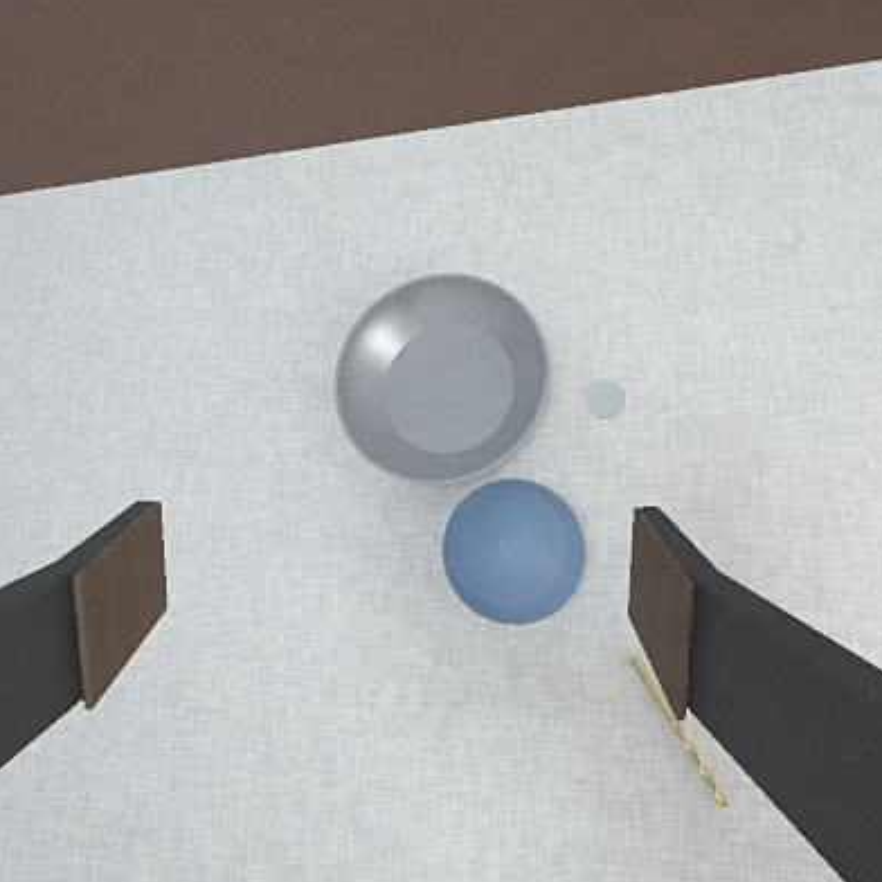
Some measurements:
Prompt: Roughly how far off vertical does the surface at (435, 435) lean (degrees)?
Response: 90

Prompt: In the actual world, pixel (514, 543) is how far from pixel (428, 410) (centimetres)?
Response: 11.5

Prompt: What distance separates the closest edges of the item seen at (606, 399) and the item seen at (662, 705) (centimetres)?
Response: 11.6

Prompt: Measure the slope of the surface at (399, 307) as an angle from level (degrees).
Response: 53

